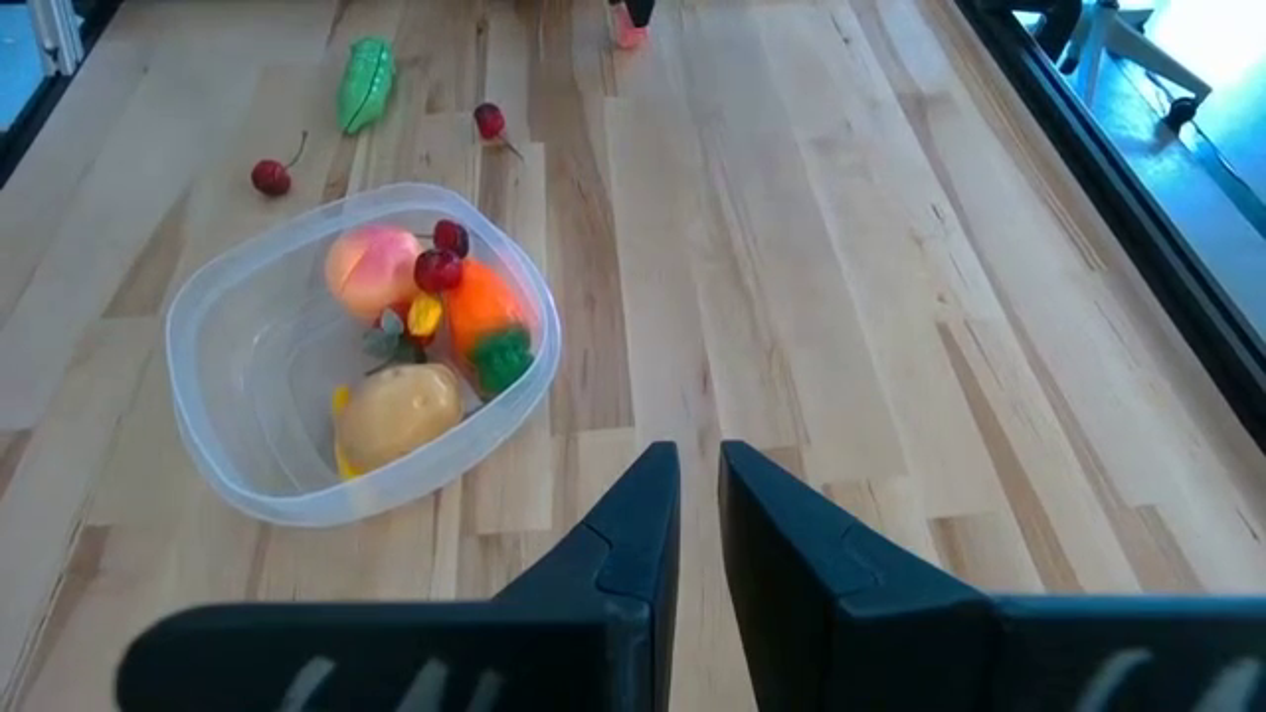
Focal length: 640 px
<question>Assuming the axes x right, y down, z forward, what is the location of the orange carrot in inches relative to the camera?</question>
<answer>(-3.2, -1.2, 13.0)</answer>
